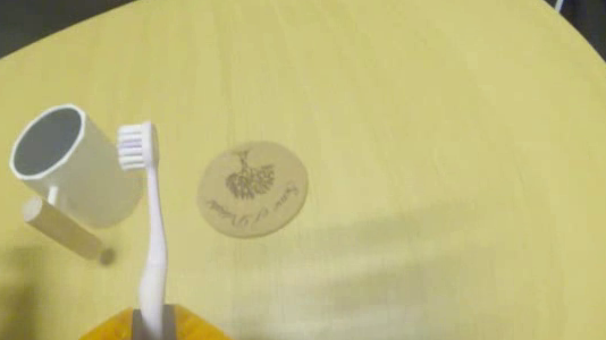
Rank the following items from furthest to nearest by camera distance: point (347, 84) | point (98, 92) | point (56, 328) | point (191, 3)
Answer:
point (191, 3) > point (98, 92) > point (347, 84) > point (56, 328)

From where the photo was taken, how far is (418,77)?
1.219 ft

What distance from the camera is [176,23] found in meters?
0.50

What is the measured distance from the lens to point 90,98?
1.363 ft

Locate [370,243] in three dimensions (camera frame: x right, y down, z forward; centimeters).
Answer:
(5.5, 6.2, 27.6)

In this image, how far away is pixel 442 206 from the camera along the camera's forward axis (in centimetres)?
28.7

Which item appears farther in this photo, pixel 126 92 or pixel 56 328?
pixel 126 92

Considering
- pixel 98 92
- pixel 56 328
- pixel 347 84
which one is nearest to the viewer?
pixel 56 328

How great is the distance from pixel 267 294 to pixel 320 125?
17.9cm

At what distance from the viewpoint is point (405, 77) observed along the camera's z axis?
373 mm

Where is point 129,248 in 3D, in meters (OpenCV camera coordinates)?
(-0.145, 0.080, 0.283)

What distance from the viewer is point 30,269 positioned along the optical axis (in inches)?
10.62

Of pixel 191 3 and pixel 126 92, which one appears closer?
pixel 126 92

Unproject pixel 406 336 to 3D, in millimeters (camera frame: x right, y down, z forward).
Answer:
(87, 128, 231)

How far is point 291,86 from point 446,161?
0.599 ft

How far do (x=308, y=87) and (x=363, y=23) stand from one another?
0.15 m

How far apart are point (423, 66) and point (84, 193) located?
0.37m

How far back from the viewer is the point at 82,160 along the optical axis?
230 millimetres

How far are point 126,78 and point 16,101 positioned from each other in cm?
22.5

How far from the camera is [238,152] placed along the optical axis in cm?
33.2

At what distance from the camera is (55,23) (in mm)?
562

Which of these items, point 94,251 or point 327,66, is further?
point 327,66

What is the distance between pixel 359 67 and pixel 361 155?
0.424 ft
